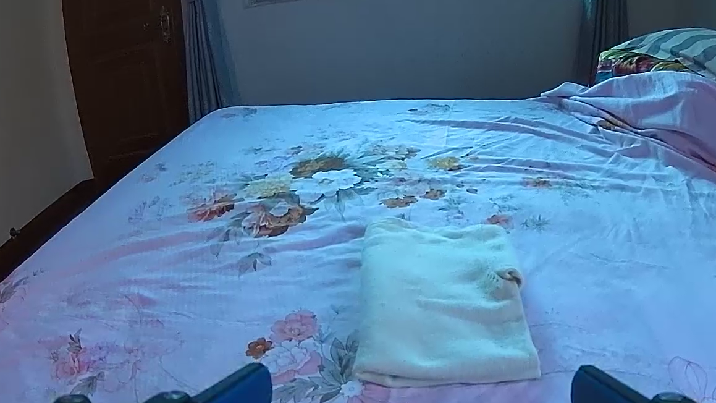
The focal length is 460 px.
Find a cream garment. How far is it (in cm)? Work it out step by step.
Location: (445, 305)
Edges: (359, 301), (523, 305)
Size in the image = √((523 - 359)² + (305 - 301)²) = 164 px
Actual size ≈ 17.9 cm
Depth = focal length × actual size / size in the image = 460 × 17.9 / 164 = 50.2 cm
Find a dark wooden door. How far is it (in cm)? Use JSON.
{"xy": [121, 26], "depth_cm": 186.7}
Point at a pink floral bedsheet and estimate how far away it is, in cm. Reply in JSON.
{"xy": [652, 243], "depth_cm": 65.5}
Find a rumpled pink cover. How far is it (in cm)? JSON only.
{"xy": [683, 113], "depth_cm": 90.7}
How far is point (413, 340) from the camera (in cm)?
45.9
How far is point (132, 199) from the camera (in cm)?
84.5
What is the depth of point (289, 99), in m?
2.114
